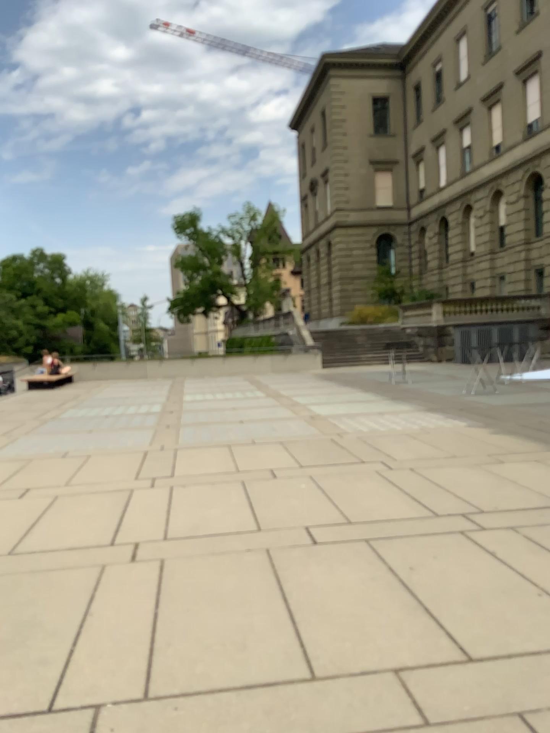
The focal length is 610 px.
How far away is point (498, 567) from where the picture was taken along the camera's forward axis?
381 cm

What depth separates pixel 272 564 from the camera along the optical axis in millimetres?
4031

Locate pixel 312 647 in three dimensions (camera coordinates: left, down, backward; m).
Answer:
(-0.18, 1.39, -2.97)

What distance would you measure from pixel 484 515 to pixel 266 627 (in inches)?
90.5

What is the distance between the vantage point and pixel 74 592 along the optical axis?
372 centimetres

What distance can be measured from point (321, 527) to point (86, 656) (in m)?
2.15

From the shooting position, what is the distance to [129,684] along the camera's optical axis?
2717 millimetres

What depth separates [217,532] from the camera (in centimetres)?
471

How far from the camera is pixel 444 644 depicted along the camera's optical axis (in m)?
2.95

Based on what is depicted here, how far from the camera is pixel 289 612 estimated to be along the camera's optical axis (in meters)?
3.33

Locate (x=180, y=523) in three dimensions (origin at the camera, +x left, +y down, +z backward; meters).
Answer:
(0.78, 1.31, -4.96)

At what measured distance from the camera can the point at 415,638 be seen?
9.88 feet

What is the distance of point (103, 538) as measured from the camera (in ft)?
15.5

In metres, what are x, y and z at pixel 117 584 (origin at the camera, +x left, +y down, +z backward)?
(1.00, 1.39, -3.83)
